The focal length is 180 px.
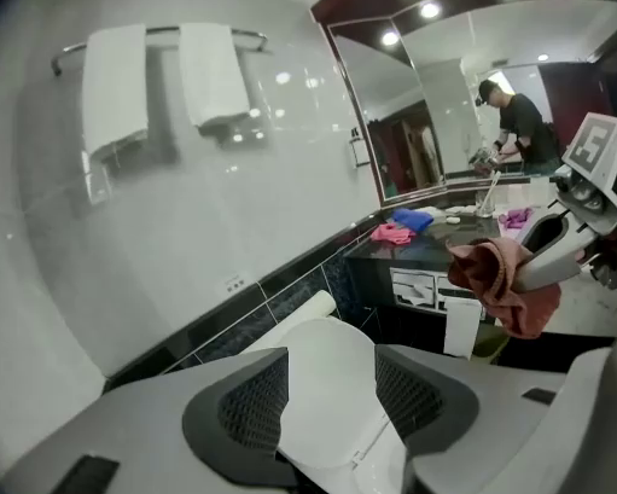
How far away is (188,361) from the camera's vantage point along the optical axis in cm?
36.5

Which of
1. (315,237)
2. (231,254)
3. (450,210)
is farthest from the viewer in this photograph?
(450,210)

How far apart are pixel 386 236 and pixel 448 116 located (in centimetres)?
175.6

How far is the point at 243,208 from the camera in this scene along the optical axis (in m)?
0.466

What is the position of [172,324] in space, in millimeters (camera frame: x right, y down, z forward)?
(-316, 170, 353)

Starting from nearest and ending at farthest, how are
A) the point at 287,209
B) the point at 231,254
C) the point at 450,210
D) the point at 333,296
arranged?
the point at 231,254 → the point at 287,209 → the point at 333,296 → the point at 450,210

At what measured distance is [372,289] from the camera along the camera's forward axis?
674 mm

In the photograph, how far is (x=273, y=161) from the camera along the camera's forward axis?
514 millimetres

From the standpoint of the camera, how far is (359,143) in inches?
26.47

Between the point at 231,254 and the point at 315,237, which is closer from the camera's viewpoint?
the point at 231,254

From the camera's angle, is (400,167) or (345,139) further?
(400,167)

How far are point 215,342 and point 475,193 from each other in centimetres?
120.5

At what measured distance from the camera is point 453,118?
1.281m

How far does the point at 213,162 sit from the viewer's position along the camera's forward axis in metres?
0.413

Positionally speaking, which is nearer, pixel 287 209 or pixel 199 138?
pixel 199 138

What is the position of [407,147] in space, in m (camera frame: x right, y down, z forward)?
(0.482, -0.507, 0.780)

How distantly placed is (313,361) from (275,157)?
0.551 m

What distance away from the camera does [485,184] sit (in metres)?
0.623

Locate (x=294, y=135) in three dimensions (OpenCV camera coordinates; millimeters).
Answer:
(-53, -361, 552)

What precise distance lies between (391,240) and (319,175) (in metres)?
0.368

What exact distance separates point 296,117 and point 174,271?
580mm

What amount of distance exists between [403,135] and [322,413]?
1.148 meters

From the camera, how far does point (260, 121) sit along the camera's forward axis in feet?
1.578
